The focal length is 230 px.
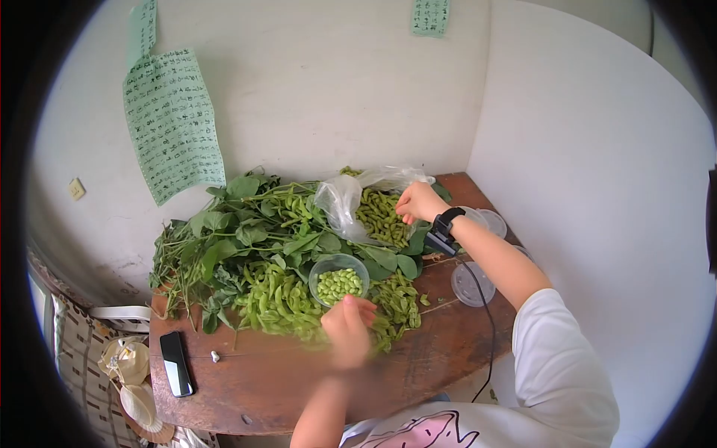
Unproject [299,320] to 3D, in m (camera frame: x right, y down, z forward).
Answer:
(-0.143, 0.188, 0.395)

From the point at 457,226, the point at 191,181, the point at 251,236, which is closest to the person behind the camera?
the point at 457,226

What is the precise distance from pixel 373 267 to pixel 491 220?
395 mm

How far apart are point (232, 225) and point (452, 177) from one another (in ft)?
2.335

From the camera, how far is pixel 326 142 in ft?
1.840

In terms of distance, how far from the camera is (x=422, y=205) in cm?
42.9

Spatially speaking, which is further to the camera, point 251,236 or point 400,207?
point 400,207

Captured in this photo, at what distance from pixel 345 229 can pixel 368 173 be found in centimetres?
19.0

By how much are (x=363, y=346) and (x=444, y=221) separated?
24.5 centimetres

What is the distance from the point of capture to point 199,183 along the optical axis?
486 millimetres

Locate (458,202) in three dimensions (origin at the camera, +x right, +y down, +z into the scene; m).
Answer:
(0.267, -0.066, 0.698)

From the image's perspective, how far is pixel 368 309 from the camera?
1.098 ft

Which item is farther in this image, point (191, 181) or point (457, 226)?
point (191, 181)

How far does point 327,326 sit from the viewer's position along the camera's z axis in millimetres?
303

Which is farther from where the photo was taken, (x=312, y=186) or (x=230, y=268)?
(x=312, y=186)

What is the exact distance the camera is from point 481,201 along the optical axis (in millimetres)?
698

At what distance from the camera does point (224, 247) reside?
1.274 ft

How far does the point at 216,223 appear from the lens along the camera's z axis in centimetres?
38.2

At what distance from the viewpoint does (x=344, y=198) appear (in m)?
0.457

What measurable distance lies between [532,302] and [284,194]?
1.793 ft

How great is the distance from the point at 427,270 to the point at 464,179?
428mm

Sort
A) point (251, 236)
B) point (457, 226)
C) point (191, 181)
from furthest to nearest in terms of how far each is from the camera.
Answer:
point (191, 181) > point (251, 236) > point (457, 226)

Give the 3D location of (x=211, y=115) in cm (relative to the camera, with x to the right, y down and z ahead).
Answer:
(-35.8, -23.4, 36.6)
